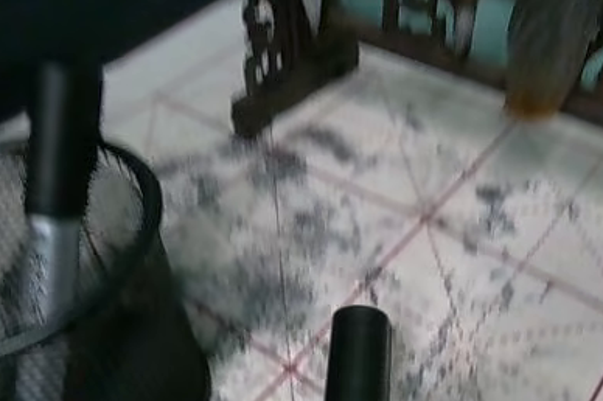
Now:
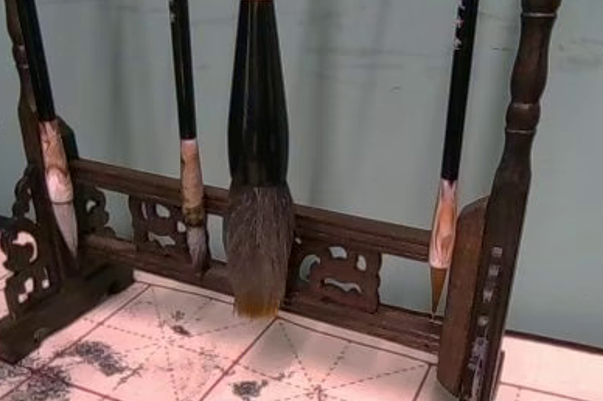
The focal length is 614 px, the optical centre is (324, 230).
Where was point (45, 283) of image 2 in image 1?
[279, 60]
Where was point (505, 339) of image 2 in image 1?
out of view
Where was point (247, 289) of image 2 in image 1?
[529, 85]
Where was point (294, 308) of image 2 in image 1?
[572, 110]
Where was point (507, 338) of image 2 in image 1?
out of view
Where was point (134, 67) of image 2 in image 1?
out of view
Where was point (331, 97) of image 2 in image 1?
out of view
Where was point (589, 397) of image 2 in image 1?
out of view
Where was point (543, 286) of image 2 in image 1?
out of view
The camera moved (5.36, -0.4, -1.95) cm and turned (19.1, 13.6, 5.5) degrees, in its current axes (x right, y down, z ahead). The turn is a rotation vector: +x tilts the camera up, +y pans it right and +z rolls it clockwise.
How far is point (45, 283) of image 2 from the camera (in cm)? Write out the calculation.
Match in image 1: (279, 60)
Lens distortion: small
Without the rotation = (279, 60) rotated by (-19.1, -13.6, -5.5) degrees = (123, 279)
Disparity in x = 123 - 45 = 78 px
Pixels from centre = 123 - 324 = -201 px
Depth = (focal length · move right - pixels from centre · move ahead) / disparity = (614 · 5.36 - (-201) · (-1.95)) / 78 = (3291.04 - 391.95) / 78 = 2899.09 / 78 = 37.2 cm
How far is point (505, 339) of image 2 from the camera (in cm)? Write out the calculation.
Match in image 1: out of view, so can't triangulate
Depth ≈ 36.6 cm
